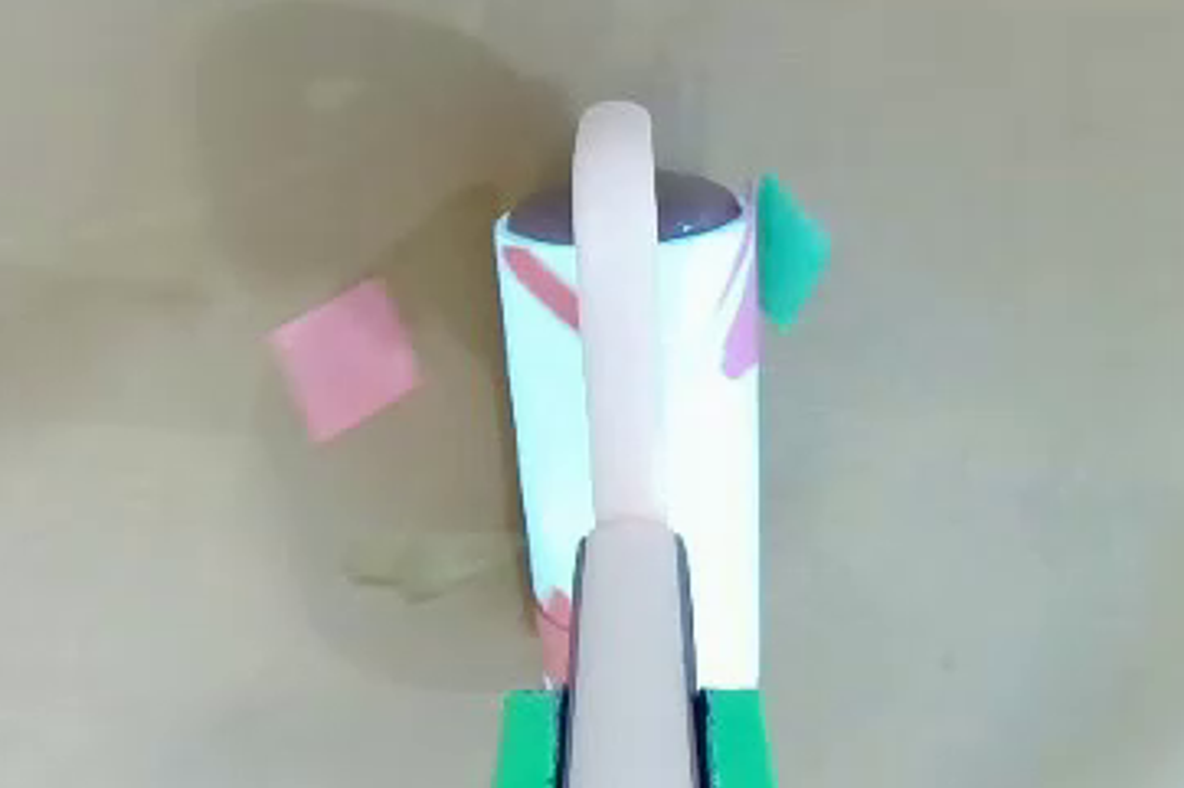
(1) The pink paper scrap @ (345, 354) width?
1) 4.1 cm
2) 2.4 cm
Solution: 2
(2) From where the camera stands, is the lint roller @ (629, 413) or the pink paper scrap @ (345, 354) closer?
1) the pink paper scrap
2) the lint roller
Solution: 2
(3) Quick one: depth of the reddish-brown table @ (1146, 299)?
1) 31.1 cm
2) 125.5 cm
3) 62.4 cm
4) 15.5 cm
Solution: 1
